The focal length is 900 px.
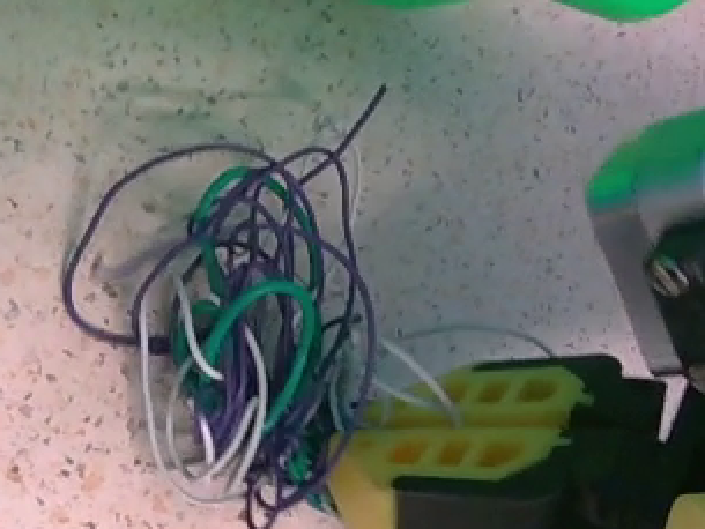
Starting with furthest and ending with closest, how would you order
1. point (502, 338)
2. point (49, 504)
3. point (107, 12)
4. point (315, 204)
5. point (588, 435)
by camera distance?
1. point (502, 338)
2. point (315, 204)
3. point (107, 12)
4. point (49, 504)
5. point (588, 435)

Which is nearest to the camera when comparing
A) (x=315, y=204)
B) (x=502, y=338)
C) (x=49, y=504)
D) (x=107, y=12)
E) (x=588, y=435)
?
(x=588, y=435)

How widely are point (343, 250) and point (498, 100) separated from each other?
105 millimetres

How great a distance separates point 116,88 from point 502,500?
14.8 centimetres

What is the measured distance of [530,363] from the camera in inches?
9.13

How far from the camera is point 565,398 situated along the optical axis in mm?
213

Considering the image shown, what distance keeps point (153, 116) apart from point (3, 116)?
44mm

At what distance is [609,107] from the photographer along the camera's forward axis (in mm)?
399

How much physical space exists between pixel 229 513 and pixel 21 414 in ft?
0.22

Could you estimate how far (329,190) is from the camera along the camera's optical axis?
29.0 cm

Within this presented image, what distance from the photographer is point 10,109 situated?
22.5cm

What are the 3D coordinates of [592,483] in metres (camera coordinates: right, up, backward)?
(0.047, -0.043, -0.182)

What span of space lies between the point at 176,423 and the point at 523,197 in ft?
0.56

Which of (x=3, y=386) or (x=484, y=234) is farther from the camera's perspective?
(x=484, y=234)

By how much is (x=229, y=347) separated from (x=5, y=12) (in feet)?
0.35

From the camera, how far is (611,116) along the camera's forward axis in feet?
1.31

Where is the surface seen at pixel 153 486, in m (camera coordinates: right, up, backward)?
(-0.053, -0.059, -0.239)

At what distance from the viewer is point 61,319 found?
0.23 metres

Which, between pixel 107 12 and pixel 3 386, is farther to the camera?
pixel 107 12

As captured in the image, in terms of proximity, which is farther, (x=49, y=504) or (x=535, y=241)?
(x=535, y=241)

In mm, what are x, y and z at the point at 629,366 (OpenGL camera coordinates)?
(113, -41, -382)

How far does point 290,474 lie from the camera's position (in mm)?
241

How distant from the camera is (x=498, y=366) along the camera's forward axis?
0.24m
